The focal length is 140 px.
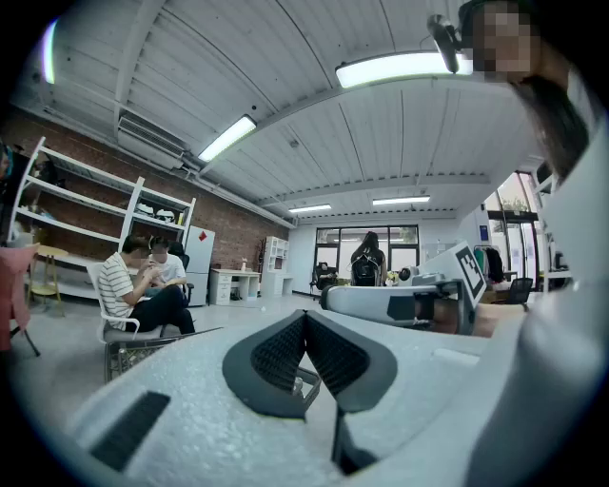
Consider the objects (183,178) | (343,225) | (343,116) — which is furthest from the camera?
(343,225)

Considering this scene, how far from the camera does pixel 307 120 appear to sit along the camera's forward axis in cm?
155.6

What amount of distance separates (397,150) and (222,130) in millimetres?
2708

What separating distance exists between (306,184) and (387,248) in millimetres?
3330

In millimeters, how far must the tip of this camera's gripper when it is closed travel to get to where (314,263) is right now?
5286

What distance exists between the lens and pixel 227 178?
3.073 metres

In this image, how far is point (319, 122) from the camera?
1573 millimetres

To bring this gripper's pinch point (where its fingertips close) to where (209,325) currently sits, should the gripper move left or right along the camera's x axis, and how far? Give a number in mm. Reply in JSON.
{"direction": "left", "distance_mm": 1448}

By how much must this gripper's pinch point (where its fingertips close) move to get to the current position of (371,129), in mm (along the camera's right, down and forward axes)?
(889, -1548, 1443)

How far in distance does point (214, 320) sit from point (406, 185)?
4262 millimetres

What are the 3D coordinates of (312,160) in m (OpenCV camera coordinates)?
(0.136, -1.438, 2.375)

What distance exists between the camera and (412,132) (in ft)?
4.607

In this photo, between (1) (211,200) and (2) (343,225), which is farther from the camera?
(2) (343,225)

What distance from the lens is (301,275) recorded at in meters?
5.363

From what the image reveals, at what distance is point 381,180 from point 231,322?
3887mm

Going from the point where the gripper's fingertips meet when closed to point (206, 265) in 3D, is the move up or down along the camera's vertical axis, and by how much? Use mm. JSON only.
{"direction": "down", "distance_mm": 434}

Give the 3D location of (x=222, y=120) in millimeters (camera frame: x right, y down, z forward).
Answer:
(-1153, -1679, 1488)

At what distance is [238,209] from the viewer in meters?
3.791

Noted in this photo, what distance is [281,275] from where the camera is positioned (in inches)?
181.82

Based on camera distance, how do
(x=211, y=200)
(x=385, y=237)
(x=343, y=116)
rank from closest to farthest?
1. (x=343, y=116)
2. (x=211, y=200)
3. (x=385, y=237)

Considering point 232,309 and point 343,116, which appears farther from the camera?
point 232,309

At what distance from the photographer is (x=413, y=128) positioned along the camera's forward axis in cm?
133.9

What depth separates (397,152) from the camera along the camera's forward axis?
6.049 ft

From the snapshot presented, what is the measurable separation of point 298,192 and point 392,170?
7.276 feet

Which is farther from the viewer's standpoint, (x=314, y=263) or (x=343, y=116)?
(x=314, y=263)

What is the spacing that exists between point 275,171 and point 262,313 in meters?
3.009

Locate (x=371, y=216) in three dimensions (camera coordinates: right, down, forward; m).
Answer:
(2.217, -0.804, 4.504)
